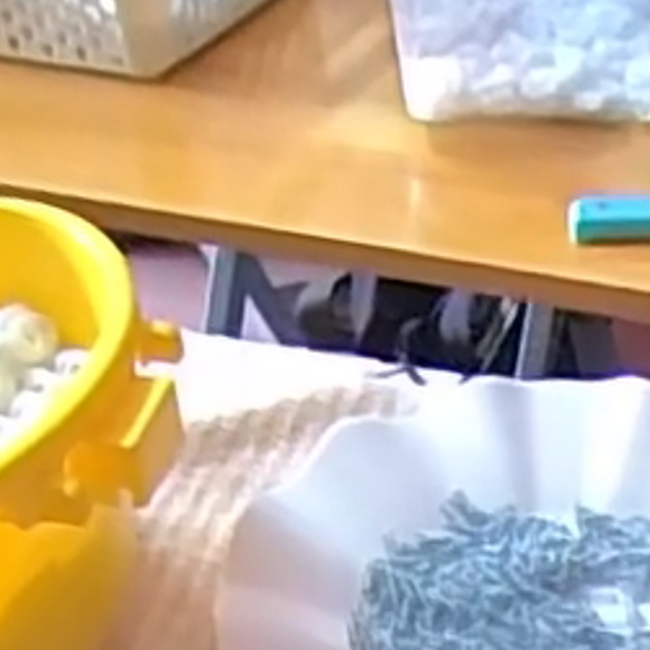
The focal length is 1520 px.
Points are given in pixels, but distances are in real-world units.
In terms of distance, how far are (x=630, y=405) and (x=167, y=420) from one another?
0.563 feet

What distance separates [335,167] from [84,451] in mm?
378

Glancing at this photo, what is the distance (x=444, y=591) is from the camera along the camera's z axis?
43.2cm

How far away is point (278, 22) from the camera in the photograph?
817 mm

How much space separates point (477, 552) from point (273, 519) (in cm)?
6.1

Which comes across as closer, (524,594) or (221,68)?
(524,594)

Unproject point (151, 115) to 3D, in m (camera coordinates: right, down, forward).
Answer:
(-0.083, -0.100, 0.731)

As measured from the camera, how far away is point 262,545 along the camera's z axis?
17.20 inches

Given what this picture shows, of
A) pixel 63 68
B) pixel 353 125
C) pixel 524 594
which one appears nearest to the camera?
pixel 524 594

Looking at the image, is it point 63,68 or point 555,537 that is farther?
point 63,68

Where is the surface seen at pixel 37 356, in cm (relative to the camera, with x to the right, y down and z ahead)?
(-8.3, 0.9, 43.6)

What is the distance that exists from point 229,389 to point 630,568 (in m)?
0.181

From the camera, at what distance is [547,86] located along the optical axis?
2.291ft

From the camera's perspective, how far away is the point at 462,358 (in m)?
1.112

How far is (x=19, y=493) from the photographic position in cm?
34.0

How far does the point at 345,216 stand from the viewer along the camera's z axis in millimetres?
708

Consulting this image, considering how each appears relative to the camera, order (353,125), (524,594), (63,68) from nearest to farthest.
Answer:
(524,594) < (353,125) < (63,68)

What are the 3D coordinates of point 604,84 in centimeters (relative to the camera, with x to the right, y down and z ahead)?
(13.0, -11.2, 72.4)

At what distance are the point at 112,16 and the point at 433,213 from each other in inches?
7.88

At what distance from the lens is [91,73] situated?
0.787m

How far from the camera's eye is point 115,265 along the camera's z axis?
0.420 metres

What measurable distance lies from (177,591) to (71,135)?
1.179 feet
